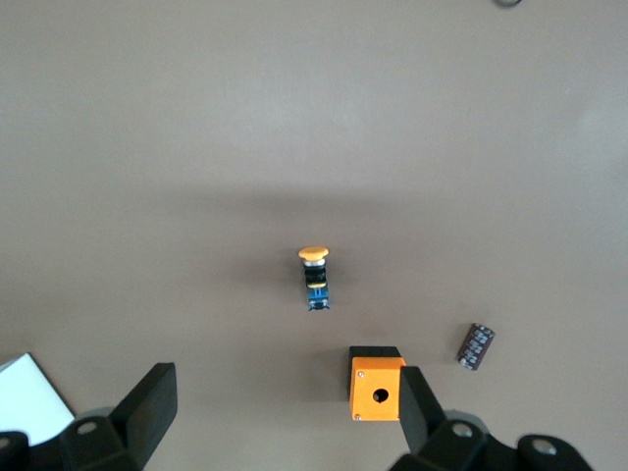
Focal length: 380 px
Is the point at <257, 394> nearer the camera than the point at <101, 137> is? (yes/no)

no

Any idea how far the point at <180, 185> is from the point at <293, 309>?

The estimated distance from the point at <293, 309> to the point at <180, 185> is 22.9 centimetres.

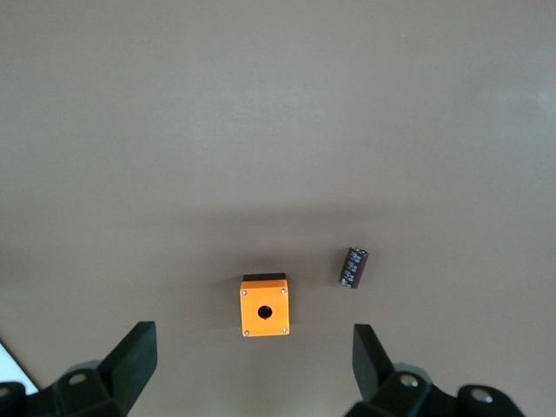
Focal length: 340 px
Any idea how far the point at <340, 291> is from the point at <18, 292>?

The estimated distance from the point at <18, 292> to the point at <340, 291> is 53.9 centimetres.

